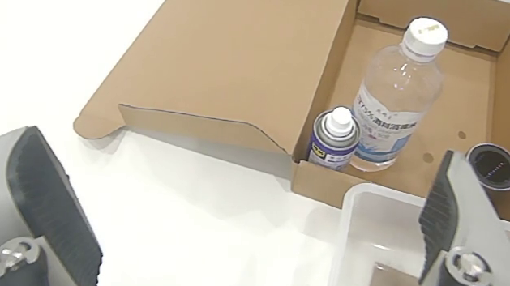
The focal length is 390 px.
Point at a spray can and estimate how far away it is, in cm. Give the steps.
Pixel: (335, 134)
Endpoints: (312, 132), (358, 142)
Size in pixels = sqrt((358 - 312)**2 + (142 - 132)**2) = 47 px
Physical size ~ 4.1 cm
Distance = focal length * physical size / size in pixels = 390 * 4.1 / 47 = 34.0 cm
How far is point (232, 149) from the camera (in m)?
0.45
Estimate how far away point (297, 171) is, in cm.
37.8
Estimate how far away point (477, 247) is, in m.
0.09
